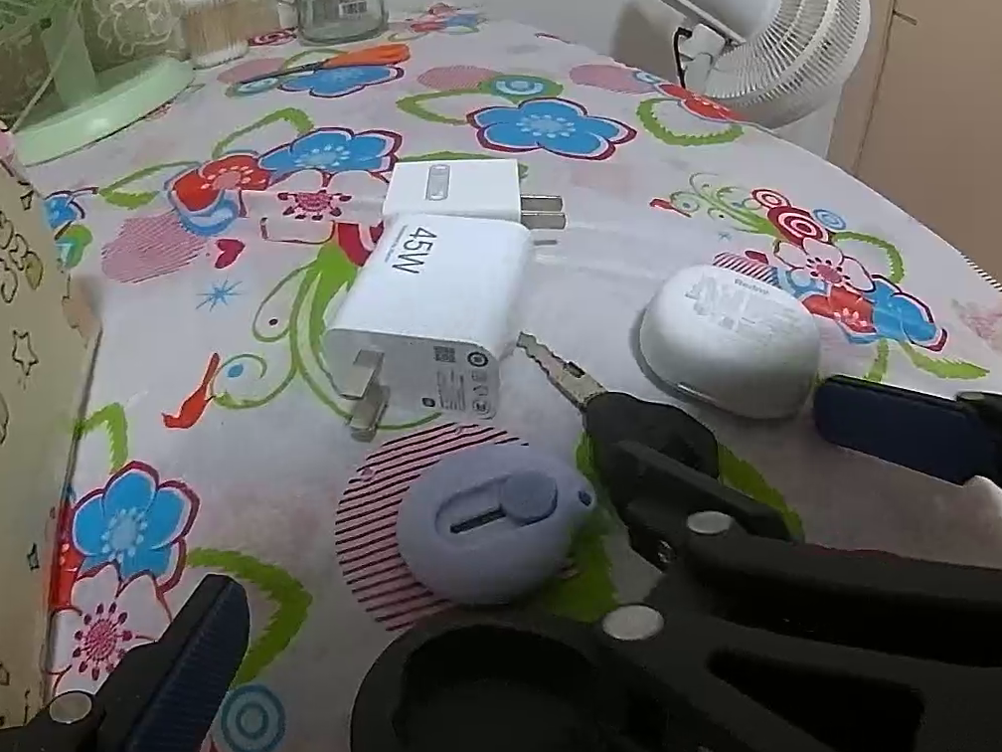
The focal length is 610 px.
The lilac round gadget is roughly 4 centimeters across.
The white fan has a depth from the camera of 53 centimeters.
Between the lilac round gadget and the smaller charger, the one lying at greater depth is the smaller charger.
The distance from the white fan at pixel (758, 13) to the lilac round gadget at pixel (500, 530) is 73 centimeters.
